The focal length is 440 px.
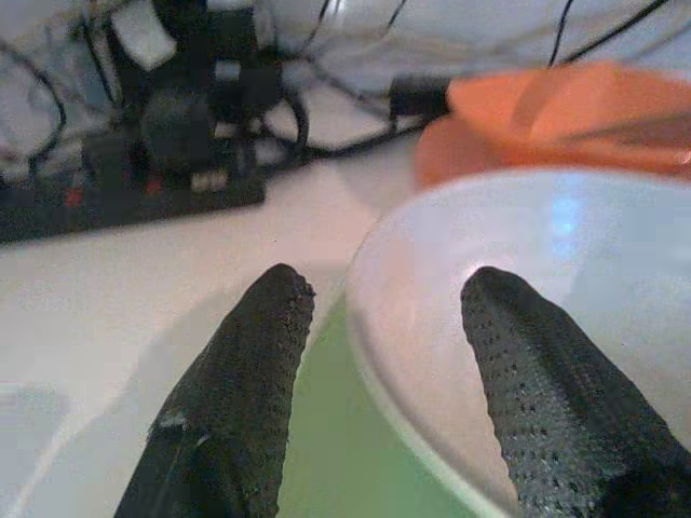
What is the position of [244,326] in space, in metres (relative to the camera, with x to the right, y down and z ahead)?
(-0.018, 0.011, 0.075)

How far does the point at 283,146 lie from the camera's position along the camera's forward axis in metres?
0.38

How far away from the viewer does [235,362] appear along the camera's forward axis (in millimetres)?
67

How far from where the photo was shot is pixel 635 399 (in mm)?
61

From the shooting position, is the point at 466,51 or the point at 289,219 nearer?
the point at 289,219

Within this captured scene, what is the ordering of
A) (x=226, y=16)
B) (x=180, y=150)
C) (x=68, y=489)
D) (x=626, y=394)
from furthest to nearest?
(x=226, y=16) > (x=180, y=150) > (x=68, y=489) > (x=626, y=394)

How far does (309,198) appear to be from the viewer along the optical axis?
1.100ft

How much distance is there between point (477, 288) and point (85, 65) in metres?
0.50

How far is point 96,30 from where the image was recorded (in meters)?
0.42

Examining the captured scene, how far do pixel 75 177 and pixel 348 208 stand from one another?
200 millimetres

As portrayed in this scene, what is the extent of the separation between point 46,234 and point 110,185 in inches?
2.22

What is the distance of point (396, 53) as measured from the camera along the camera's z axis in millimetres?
463

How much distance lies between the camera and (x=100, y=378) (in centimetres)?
20.3

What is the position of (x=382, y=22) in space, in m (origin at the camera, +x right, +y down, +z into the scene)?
(0.034, -0.256, 0.454)

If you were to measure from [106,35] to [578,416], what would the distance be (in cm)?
48.4

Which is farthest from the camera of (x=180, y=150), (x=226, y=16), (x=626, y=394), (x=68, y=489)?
(x=226, y=16)

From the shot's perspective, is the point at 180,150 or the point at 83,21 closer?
the point at 180,150

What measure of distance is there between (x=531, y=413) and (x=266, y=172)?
0.31 metres

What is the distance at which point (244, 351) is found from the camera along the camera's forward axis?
0.228 feet

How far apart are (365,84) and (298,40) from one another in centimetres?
9.1

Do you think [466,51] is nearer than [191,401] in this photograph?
No

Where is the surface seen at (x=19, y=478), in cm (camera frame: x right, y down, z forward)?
(-12.7, 8.2, 16.6)

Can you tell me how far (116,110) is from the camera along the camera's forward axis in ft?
1.47
